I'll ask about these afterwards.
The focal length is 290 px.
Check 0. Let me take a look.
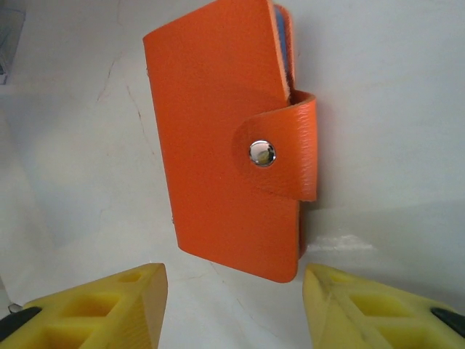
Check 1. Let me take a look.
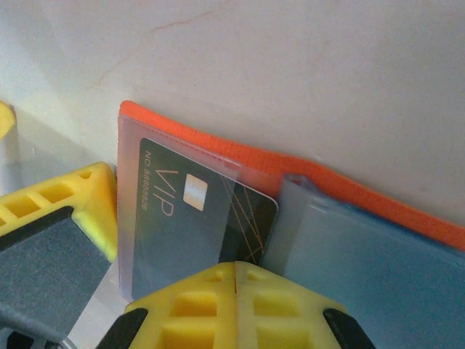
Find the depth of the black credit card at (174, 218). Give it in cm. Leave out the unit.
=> 11.0
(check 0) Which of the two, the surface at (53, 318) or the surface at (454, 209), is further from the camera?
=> surface at (454, 209)
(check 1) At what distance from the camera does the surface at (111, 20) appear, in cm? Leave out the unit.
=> 10.7
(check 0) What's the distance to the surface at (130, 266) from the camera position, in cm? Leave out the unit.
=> 22.5
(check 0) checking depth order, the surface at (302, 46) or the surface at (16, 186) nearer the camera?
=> surface at (302, 46)
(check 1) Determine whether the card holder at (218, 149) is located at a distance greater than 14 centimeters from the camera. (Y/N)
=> N
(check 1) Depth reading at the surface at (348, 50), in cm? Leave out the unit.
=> 6.8
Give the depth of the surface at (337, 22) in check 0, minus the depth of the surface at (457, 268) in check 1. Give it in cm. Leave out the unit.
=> 2.3
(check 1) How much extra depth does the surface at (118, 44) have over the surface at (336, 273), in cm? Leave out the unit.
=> 2.5
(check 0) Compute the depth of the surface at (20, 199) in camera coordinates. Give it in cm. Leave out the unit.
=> 36.5
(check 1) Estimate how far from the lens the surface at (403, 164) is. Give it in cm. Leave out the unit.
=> 6.9
